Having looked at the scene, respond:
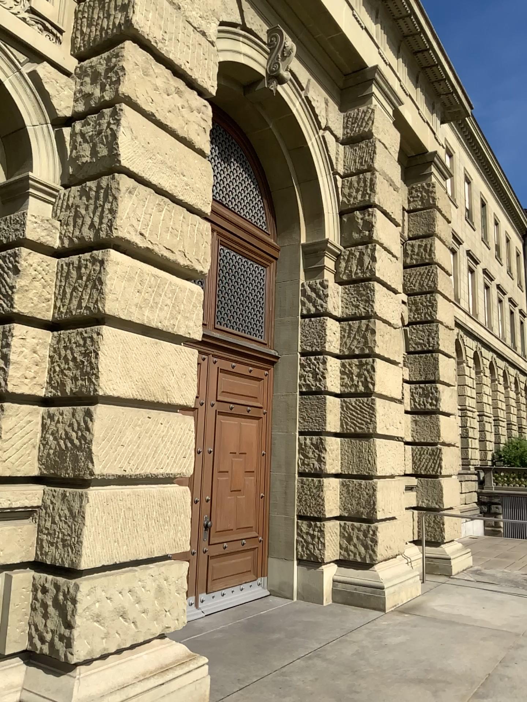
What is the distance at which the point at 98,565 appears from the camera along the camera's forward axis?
351 centimetres

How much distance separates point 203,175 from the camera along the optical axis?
4605mm

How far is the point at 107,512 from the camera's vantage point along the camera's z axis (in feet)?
11.8

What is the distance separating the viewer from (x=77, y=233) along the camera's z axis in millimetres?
3975

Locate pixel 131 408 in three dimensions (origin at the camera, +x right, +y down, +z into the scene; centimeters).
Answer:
(-86, 43, 383)

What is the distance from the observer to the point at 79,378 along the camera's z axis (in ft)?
12.3

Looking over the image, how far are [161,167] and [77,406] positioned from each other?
1.77m

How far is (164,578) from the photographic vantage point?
12.7 feet

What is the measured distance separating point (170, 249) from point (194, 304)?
1.54 feet

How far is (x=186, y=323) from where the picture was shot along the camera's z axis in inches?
169

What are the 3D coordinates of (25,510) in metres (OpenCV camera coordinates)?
(-1.46, 1.02, 3.59)

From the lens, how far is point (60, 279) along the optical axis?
3.89 metres

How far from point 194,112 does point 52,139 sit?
114 centimetres

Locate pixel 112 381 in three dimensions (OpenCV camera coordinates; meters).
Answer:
(-0.96, 0.24, 3.74)

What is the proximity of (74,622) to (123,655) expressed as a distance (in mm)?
443

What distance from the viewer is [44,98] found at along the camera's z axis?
13.4 feet

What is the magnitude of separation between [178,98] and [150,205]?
101 cm
